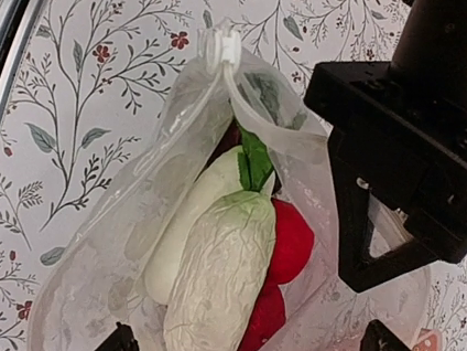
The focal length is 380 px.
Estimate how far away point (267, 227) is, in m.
0.217
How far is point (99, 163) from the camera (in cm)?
30.6
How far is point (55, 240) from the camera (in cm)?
28.3
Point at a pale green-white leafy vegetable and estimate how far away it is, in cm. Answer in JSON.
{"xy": [228, 248], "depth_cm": 20.5}
